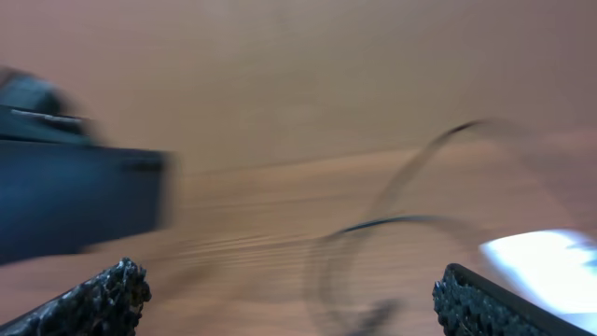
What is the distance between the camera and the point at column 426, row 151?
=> 56.1 centimeters.
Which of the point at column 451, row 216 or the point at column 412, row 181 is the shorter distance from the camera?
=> The point at column 451, row 216.
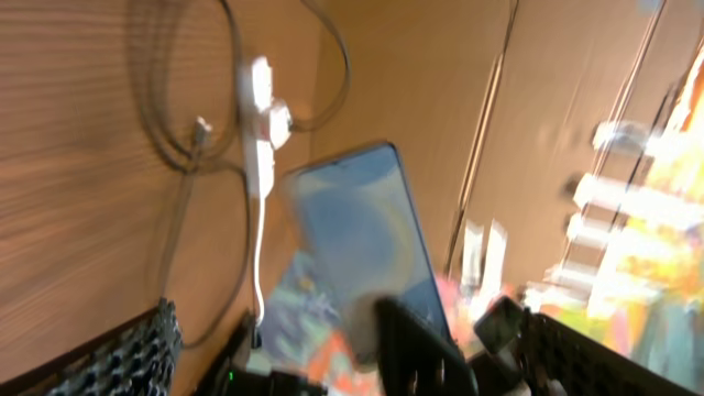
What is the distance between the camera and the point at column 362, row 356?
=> 25.1 centimeters.
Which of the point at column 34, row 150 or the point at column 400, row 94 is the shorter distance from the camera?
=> The point at column 34, row 150.
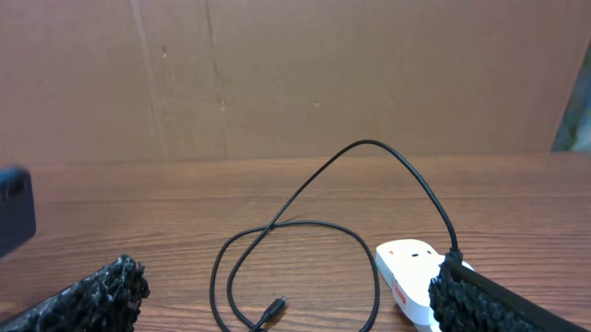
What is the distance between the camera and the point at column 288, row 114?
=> 60.5 centimeters.
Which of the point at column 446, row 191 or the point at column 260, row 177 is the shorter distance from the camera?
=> The point at column 446, row 191.
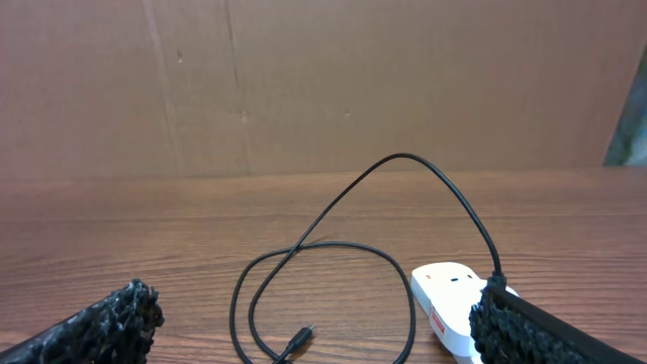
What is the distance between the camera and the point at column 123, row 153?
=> 65.4 centimeters.
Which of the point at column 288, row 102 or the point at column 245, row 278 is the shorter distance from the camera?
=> The point at column 245, row 278.
